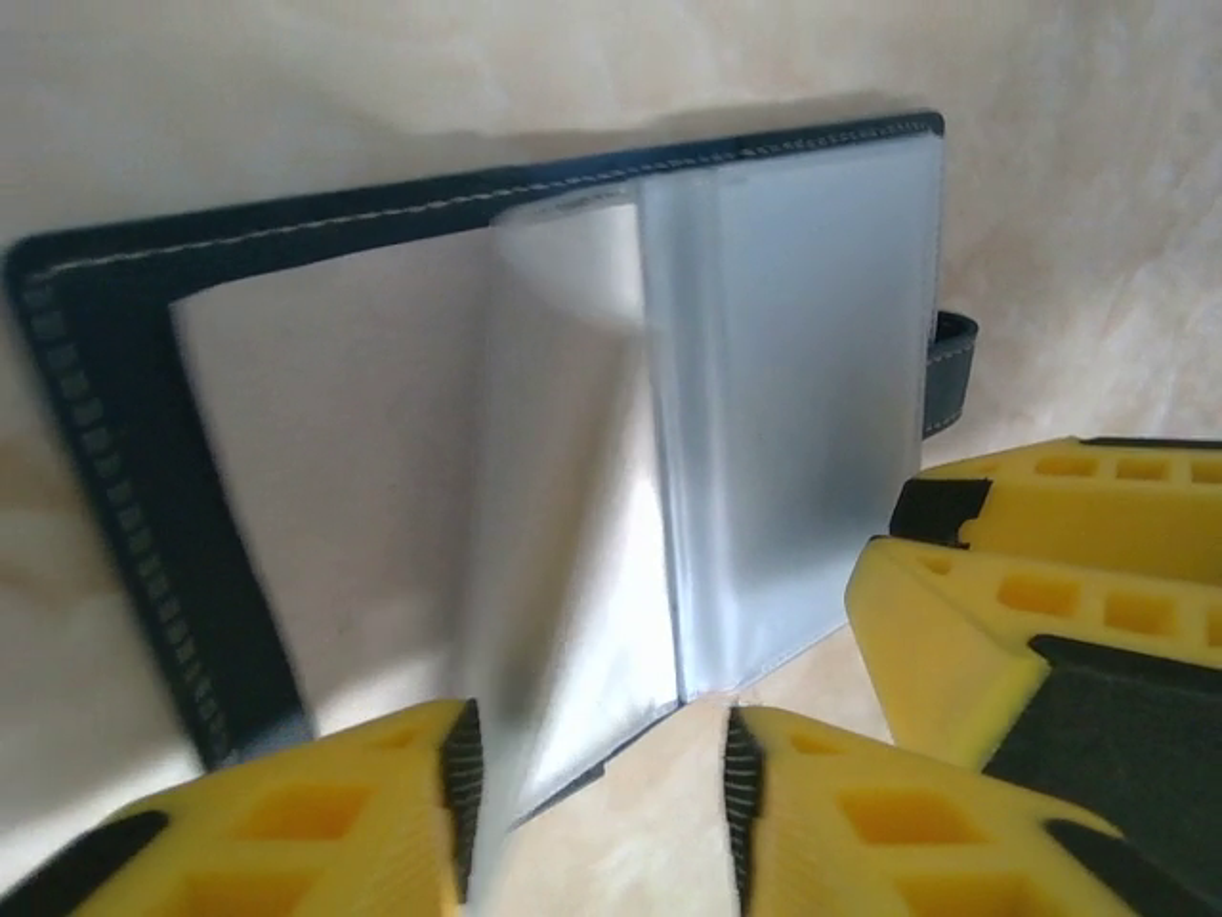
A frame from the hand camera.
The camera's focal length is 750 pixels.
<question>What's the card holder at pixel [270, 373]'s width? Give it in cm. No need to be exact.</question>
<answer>Roughly 10 centimeters.</answer>
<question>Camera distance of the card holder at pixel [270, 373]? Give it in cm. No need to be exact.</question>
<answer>Somewhere near 9 centimeters.</answer>
